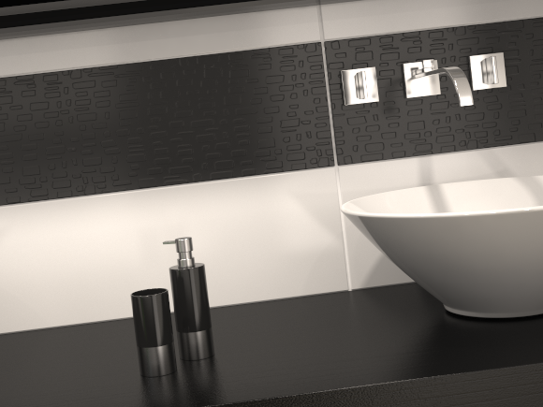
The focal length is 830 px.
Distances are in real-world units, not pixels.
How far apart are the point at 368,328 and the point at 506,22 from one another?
31.7 inches

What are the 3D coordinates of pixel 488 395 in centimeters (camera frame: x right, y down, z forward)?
(31, 28, 125)

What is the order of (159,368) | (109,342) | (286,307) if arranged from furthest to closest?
(286,307), (109,342), (159,368)

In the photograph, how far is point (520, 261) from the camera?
1391 mm

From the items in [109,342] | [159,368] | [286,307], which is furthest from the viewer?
[286,307]

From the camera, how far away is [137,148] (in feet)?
5.90

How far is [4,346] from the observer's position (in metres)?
1.67

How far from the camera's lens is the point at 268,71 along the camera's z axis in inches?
71.9

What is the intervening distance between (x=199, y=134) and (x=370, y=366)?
714 mm

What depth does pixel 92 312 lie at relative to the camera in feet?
5.94

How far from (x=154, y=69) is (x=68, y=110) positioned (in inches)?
8.2

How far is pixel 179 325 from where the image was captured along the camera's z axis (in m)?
1.44

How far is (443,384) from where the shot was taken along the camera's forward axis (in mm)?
1237

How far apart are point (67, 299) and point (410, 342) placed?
775mm

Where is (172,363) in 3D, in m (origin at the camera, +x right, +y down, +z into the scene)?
(-0.16, 0.26, 1.37)

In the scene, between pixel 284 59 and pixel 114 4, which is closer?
pixel 114 4

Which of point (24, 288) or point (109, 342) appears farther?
point (24, 288)

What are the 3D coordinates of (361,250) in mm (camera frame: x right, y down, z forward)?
(199, 103, 1887)

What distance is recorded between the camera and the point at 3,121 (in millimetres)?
1751

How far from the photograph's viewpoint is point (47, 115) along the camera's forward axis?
69.4 inches

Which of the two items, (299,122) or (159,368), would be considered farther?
(299,122)

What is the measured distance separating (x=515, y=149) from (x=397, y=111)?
281mm

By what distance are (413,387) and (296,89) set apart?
81 cm
